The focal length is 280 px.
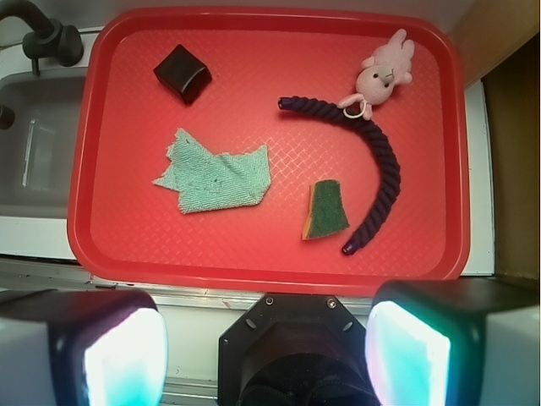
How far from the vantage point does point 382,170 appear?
11.15 inches

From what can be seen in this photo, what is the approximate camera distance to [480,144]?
295 millimetres

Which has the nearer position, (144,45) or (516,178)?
(516,178)

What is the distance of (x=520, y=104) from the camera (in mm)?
252

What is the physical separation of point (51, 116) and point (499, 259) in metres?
0.527

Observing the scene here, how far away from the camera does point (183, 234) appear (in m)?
0.286

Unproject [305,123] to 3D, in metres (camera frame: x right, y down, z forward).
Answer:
(0.052, -0.089, 0.296)

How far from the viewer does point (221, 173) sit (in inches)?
11.21

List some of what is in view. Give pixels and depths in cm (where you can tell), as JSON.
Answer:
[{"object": "rope", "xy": [389, 170]}, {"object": "tray", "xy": [110, 253], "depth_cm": 28.6}, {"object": "bunny", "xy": [385, 74], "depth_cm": 26.9}]

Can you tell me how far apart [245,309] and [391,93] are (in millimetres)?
281

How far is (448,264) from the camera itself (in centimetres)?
27.0

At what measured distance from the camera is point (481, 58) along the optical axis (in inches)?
10.07

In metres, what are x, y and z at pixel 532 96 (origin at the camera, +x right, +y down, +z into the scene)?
(0.267, -0.107, 0.234)

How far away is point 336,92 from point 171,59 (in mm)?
179

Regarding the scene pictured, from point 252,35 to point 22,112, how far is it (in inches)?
11.36

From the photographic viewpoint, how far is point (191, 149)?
0.288 meters
